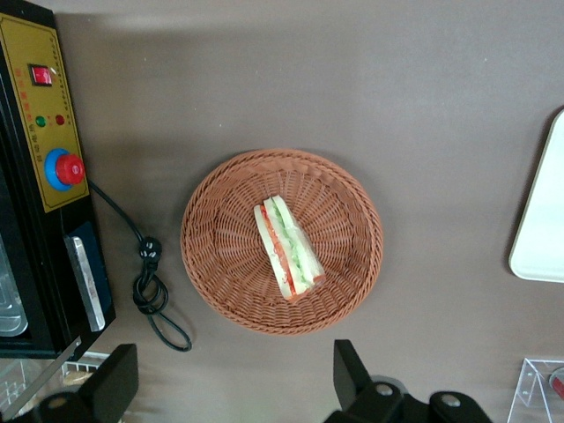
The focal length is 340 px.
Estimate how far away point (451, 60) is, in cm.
45.3
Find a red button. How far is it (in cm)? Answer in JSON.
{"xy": [70, 169], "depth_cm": 47.6}
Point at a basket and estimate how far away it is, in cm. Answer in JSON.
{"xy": [352, 265], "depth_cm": 52.9}
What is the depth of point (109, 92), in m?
0.497
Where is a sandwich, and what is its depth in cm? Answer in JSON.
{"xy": [289, 248], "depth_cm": 45.8}
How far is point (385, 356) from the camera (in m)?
0.605
